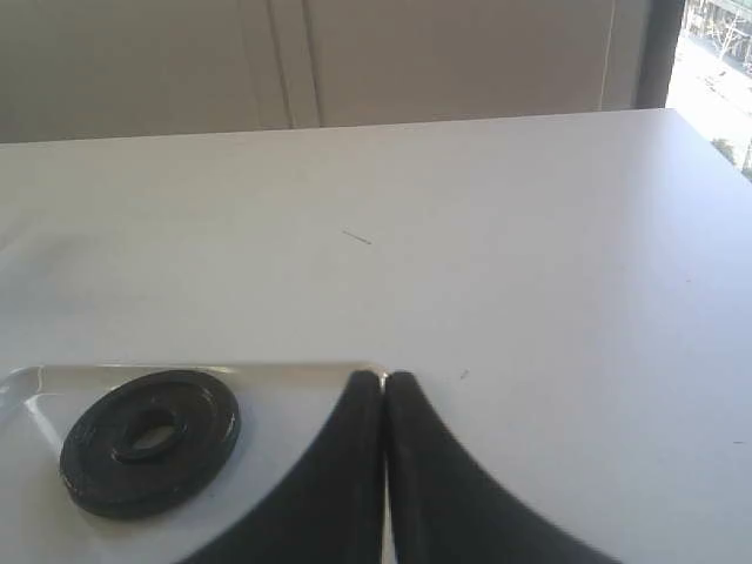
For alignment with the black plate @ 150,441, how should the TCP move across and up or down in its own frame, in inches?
left 5 in / down 5 in
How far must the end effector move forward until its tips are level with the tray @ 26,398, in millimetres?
approximately 202 mm
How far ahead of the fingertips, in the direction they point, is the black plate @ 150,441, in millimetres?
approximately 169 mm
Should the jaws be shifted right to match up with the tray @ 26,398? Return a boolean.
false
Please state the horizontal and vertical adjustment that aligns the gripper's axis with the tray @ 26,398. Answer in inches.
left 8 in / down 5 in
